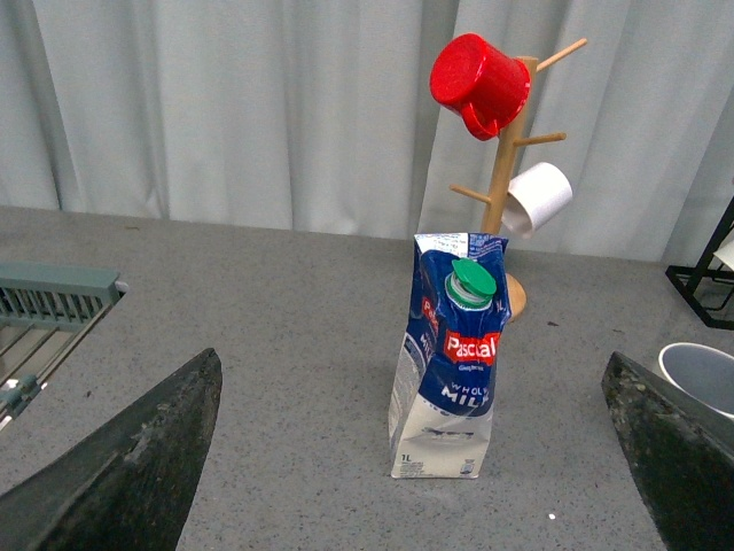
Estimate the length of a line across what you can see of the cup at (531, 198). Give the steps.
Physical size ≈ 8.7 cm
Edge pixels: (504, 222), (562, 172)
Size in the image = √((562 - 504)² + (222 - 172)²) = 77 px
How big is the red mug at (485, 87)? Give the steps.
Physical size ≈ 9.1 cm
Edge pixels: (444, 48), (515, 115)
Size in the image = √((515 - 444)² + (115 - 48)²) = 98 px
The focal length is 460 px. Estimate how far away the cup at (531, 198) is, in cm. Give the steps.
Distance = focal length × physical size / size in the image = 460 × 8.7 / 77 = 52.0 cm
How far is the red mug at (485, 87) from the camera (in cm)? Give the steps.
Distance = focal length × physical size / size in the image = 460 × 9.1 / 98 = 42.7 cm
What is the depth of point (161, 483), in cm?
7.6
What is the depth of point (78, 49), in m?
0.60
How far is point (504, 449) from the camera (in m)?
0.41
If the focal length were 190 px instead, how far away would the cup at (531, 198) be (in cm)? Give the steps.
Distance = focal length × physical size / size in the image = 190 × 8.7 / 77 = 21.5 cm
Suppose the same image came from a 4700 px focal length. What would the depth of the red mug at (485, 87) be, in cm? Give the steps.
Distance = focal length × physical size / size in the image = 4700 × 9.1 / 98 = 436.4 cm
